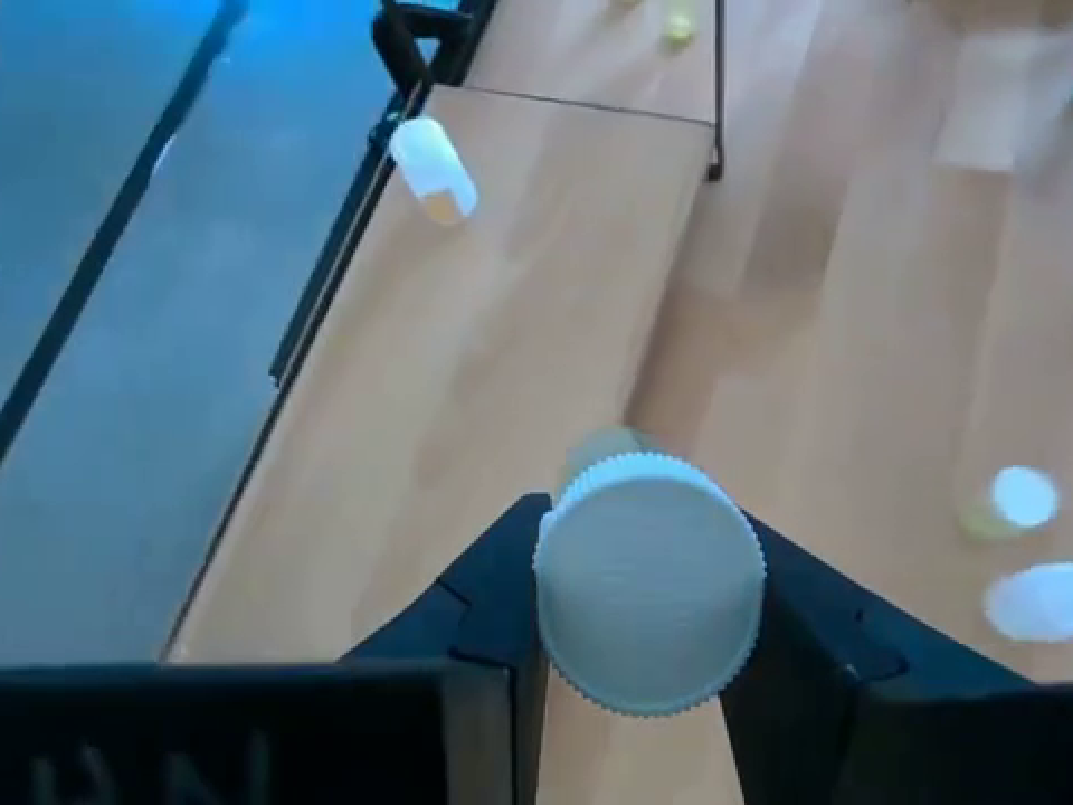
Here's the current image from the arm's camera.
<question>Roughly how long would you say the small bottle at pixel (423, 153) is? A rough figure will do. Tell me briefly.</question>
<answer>About 7cm, I think.</answer>
